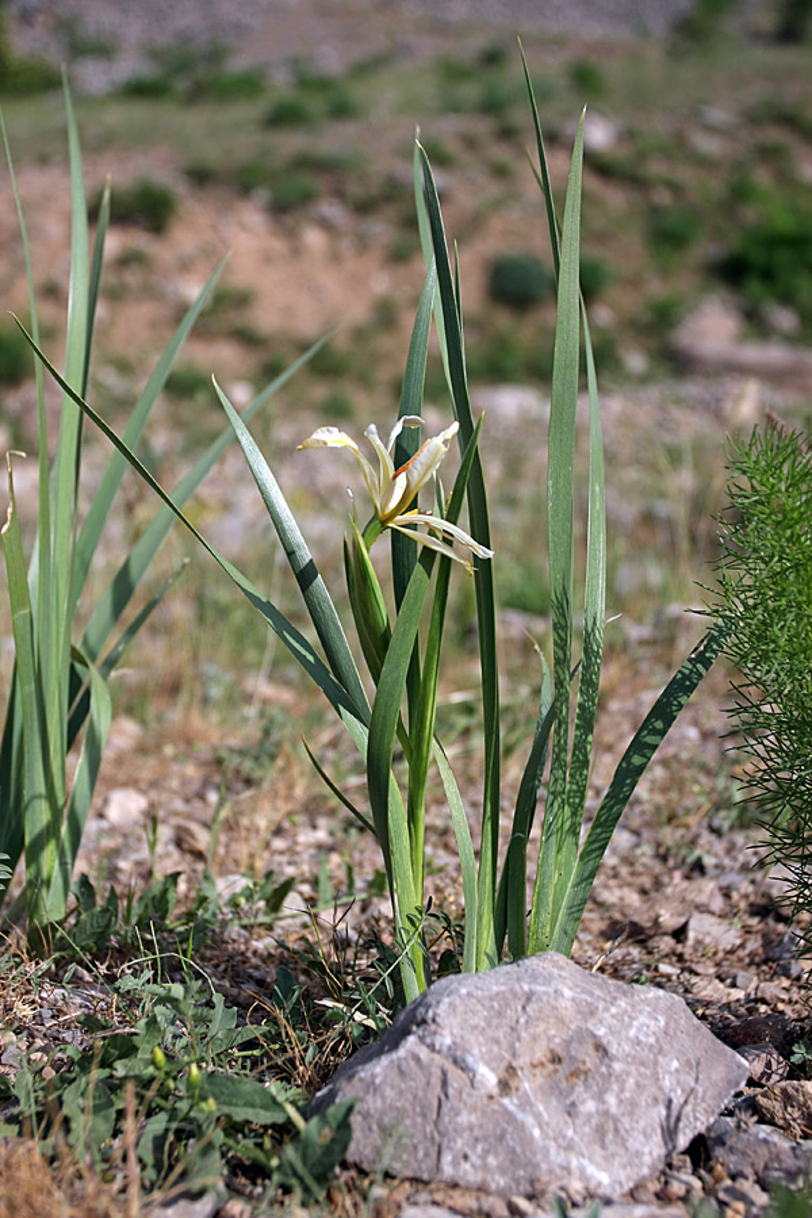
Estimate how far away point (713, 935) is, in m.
0.85
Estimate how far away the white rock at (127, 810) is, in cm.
107.7
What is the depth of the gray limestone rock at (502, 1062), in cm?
63.8
